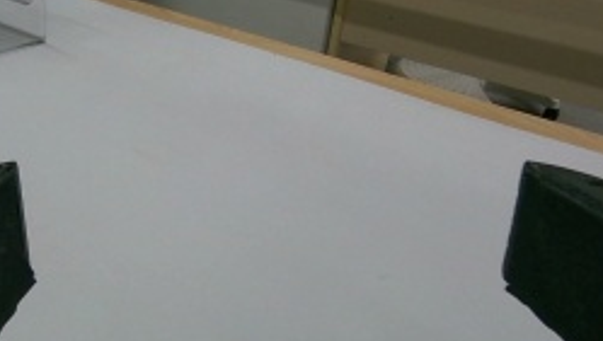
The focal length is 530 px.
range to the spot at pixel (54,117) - 32 cm
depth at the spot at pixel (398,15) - 147 cm
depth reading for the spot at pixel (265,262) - 24 cm
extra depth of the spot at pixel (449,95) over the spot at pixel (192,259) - 27 cm
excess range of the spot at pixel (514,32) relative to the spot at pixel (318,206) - 108 cm
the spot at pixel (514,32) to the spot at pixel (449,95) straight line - 98 cm
